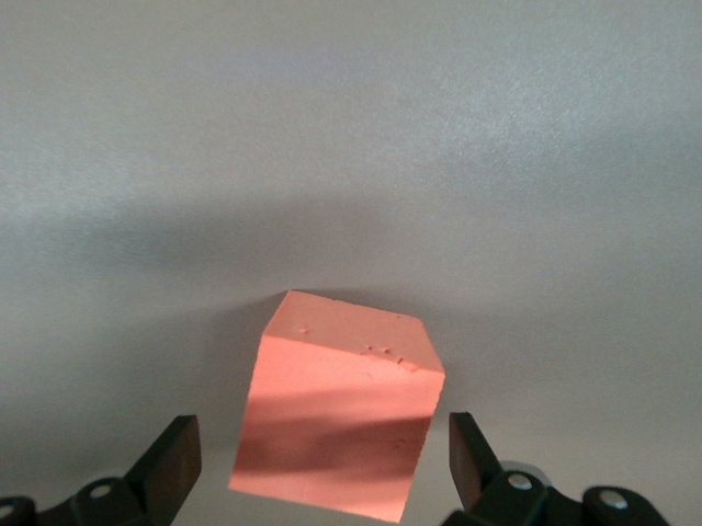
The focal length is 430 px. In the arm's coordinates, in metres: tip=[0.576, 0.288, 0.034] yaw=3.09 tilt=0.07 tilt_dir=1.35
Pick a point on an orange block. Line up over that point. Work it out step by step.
Orange block: pixel (340, 422)
Spot straight below the gripper: (325, 419)
Error right in the image ≈ 0.007 m
Error up in the image ≈ 0.010 m
Image right, in the arm's axes = (cos(yaw), sin(yaw)) = (cos(3.09), sin(3.09)) = (-0.999, 0.052)
Image up, in the arm's axes = (-sin(yaw), cos(yaw)) = (-0.052, -0.999)
Move = error right × image right + error up × image up = 0.007 × (-0.999, 0.052) + 0.010 × (-0.052, -0.999) = (-0.008, -0.010) m
Goal = tip + move = (0.576, 0.288) + (-0.008, -0.010) = (0.568, 0.278) m
Length of the move = √((-0.008)² + (-0.010)²) = 0.013 m
Lined up before the move (within 0.02 m)? 0.013 < 0.02, so yes
